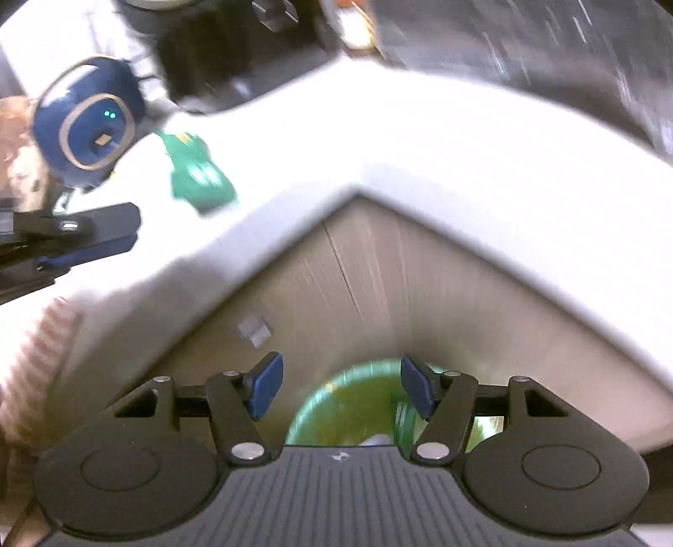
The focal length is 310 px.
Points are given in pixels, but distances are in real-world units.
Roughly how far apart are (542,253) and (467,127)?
0.151 m

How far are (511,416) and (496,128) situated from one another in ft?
0.926

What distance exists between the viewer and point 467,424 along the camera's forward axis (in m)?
0.066

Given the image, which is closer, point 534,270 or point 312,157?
point 534,270

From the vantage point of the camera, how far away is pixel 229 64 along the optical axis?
1.093 feet

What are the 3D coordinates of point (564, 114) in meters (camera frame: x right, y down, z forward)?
(0.239, -0.183, 0.246)

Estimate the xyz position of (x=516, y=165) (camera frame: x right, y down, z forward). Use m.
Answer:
(0.142, -0.098, 0.221)

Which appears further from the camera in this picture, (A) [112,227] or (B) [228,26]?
(B) [228,26]

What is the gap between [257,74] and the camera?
355 millimetres

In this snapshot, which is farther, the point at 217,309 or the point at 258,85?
the point at 258,85

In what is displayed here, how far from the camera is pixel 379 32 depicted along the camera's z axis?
0.999 feet

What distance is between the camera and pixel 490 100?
0.287 m

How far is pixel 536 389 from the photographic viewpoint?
0.257ft

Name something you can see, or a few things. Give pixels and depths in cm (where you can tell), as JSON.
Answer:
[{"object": "green bin", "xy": [348, 408]}, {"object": "wrapper", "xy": [197, 172]}, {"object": "table", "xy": [378, 139], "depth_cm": 28.3}]

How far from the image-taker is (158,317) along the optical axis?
0.228m

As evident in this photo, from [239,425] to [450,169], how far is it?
9.28 inches

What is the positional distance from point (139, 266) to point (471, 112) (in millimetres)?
370

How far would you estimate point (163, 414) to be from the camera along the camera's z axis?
0.211 ft
